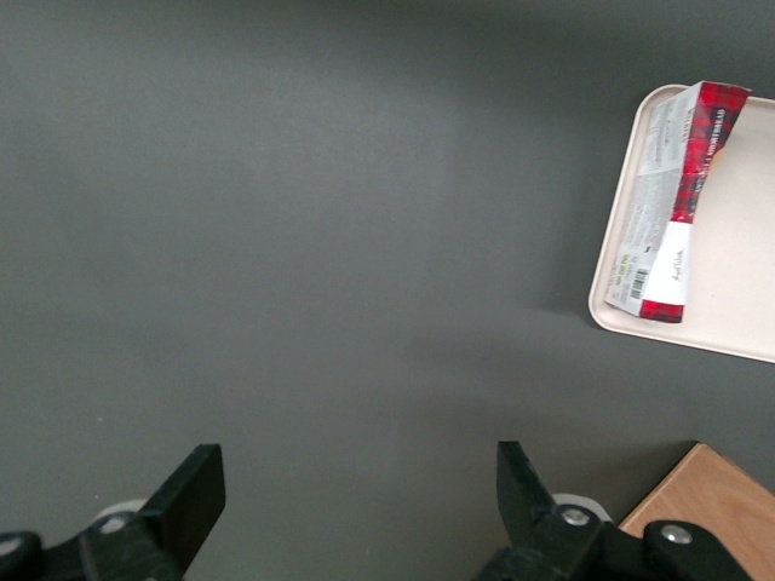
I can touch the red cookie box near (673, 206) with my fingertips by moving 0.263 m to the right, 0.089 m up and 0.265 m forward.
